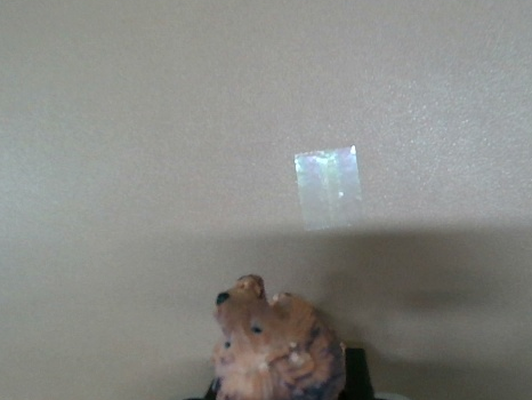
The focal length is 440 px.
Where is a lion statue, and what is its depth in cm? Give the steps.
Location: (274, 361)
Endpoints: (215, 375), (346, 375)
Size in the image = 346 − 215 = 131 px
Physical size ≈ 3.6 cm
Distance = focal length × physical size ÷ size in the image = 440 × 3.6 ÷ 131 = 12.1 cm
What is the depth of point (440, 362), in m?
0.167
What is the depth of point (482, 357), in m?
0.164
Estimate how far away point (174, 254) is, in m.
0.184
